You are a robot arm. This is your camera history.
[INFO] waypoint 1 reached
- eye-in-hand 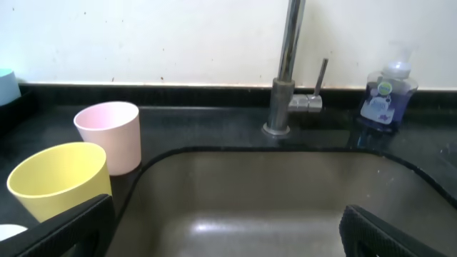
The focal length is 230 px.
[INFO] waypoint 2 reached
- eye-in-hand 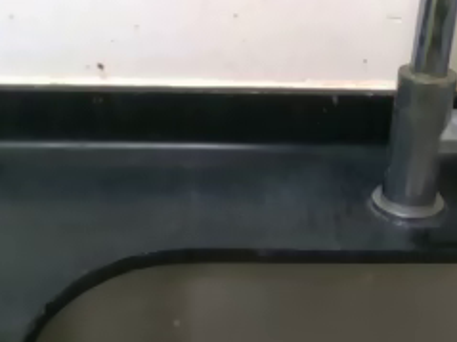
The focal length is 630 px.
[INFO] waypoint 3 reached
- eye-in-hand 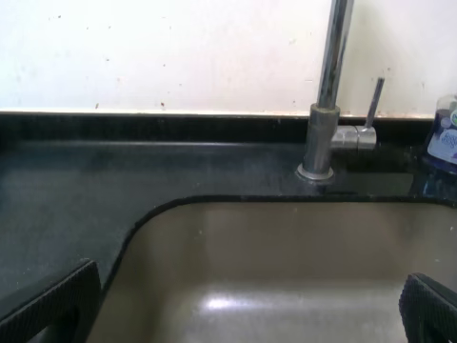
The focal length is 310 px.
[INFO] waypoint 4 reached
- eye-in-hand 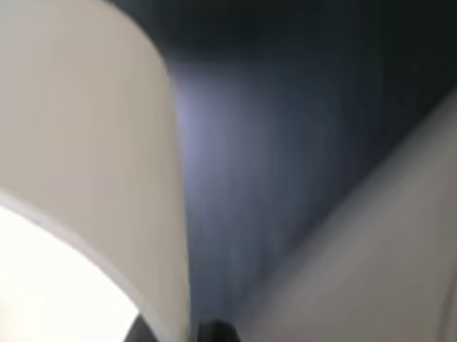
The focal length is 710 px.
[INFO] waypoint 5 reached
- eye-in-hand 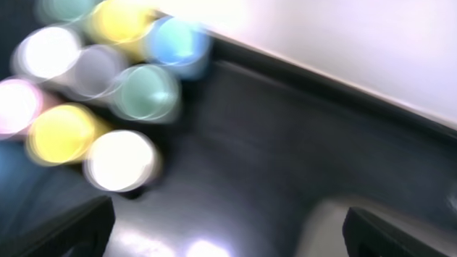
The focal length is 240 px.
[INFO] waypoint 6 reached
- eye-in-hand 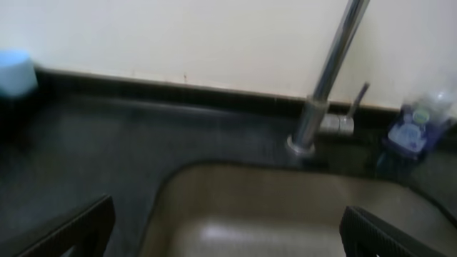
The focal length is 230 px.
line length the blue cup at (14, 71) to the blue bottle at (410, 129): 69cm
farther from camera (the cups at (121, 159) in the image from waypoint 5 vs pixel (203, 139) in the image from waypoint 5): pixel (203, 139) in the image from waypoint 5
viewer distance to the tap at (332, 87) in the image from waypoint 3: 37cm
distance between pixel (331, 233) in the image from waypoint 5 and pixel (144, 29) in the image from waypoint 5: 43cm
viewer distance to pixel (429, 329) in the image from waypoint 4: 28cm
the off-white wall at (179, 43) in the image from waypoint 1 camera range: 46cm
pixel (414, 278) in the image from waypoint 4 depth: 27cm
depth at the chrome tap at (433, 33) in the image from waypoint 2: 37cm
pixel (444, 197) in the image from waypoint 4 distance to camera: 27cm
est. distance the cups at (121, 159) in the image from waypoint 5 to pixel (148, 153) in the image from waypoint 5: 4cm
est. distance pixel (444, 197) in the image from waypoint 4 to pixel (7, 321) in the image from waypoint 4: 18cm
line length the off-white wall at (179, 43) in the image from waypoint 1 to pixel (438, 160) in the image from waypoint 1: 50cm
